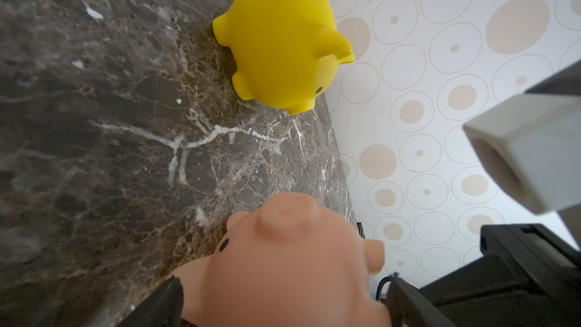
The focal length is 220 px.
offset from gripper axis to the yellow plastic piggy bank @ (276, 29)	left by 0.5 cm, up by 10.0 cm
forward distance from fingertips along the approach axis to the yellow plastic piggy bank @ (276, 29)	14.2 cm
